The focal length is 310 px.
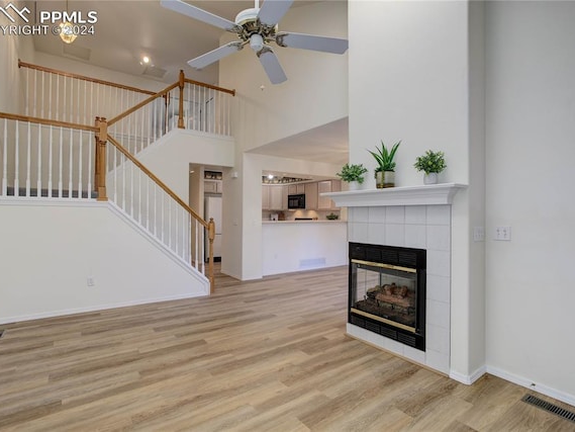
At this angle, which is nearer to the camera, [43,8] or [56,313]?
[56,313]

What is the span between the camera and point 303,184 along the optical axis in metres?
9.47

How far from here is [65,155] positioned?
19.1 ft

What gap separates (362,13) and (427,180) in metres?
1.95

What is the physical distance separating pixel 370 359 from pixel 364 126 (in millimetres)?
2217

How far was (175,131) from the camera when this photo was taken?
5.64m

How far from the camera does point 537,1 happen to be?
2218 mm

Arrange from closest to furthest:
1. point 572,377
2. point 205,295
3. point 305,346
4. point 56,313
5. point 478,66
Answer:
point 572,377, point 478,66, point 305,346, point 56,313, point 205,295

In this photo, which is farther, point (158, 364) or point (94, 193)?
point (94, 193)

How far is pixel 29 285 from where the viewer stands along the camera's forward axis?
371cm

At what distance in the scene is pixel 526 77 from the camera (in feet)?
7.41

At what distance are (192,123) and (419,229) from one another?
16.5 ft

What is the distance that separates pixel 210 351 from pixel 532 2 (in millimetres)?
3823

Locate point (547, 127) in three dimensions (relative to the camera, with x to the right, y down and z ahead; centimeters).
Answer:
(185, -63, 216)

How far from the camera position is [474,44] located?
2380mm

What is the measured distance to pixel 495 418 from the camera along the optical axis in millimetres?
1913

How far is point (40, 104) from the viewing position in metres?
5.94

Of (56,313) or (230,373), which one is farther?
(56,313)

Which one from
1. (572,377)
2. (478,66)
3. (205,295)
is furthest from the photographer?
(205,295)

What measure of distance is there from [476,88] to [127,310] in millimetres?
4552

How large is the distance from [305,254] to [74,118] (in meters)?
5.49

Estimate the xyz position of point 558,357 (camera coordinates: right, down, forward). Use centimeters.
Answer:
(189, 99, 212)

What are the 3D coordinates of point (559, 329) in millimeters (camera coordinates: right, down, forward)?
(1891, 787, 2107)
